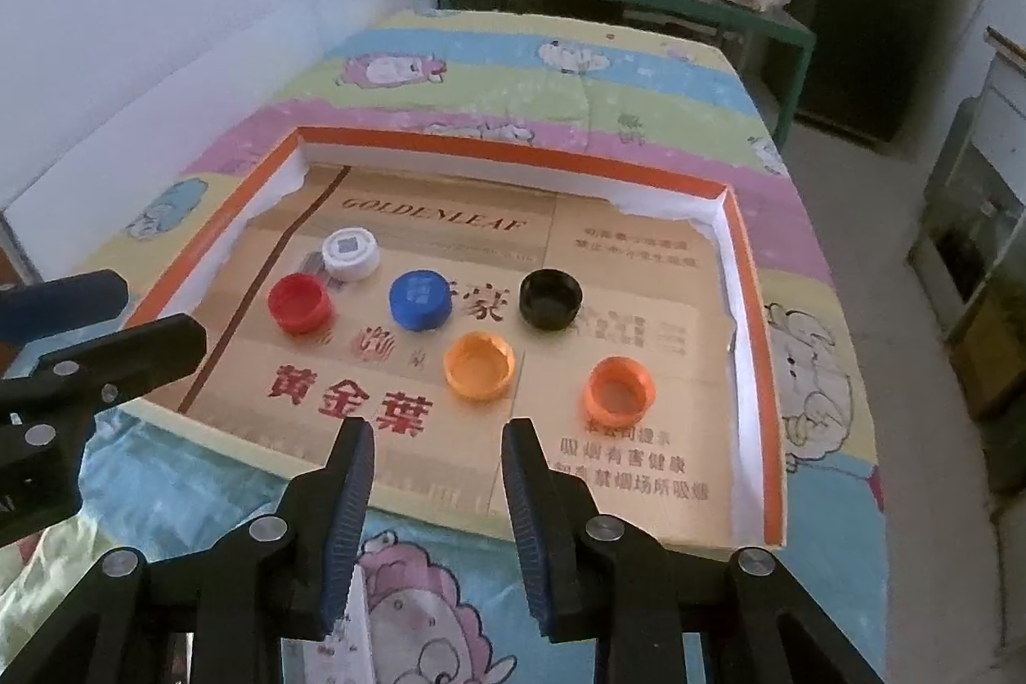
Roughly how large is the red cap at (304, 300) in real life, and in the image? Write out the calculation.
Actual span ≈ 2.9 cm
Endpoints: (275, 319), (324, 288)
Apparent span = √((324 - 275)² + (319 - 288)²) = 58 px
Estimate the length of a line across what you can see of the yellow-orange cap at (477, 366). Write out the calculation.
Actual span ≈ 3.1 cm
Endpoints: (443, 366), (514, 366)
Apparent span = 514 - 443 = 71 px
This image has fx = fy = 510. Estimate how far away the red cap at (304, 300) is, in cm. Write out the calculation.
Depth = focal length · actual span / apparent span = 510 · 2.9 / 58 = 25.5 cm
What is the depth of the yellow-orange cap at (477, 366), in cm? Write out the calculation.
Depth = focal length · actual span / apparent span = 510 · 3.1 / 71 = 22.3 cm
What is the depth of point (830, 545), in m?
0.155
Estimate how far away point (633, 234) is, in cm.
29.0
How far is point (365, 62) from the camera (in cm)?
51.4
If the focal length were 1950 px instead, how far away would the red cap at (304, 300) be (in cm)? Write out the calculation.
Depth = focal length · actual span / apparent span = 1950 · 2.9 / 58 = 97.5 cm
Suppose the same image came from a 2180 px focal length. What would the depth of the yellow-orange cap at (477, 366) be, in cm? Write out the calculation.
Depth = focal length · actual span / apparent span = 2180 · 3.1 / 71 = 95.2 cm
